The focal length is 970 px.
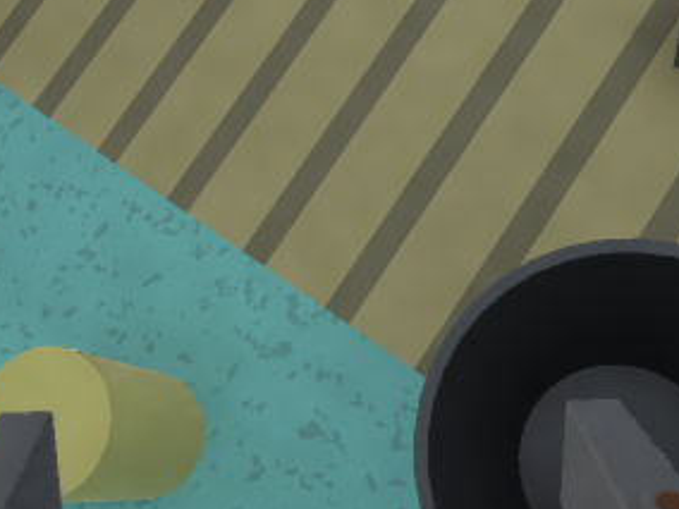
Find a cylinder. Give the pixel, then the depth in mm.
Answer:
[101, 421], 263 mm

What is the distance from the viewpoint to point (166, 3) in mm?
369

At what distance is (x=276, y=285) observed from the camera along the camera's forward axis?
1.098 ft

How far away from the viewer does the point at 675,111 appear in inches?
12.40

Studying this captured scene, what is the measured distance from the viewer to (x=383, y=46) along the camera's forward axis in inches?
13.54

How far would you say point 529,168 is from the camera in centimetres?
32.2

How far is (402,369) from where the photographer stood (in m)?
0.319

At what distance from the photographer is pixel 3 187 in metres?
0.369

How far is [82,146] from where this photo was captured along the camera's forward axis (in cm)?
36.5
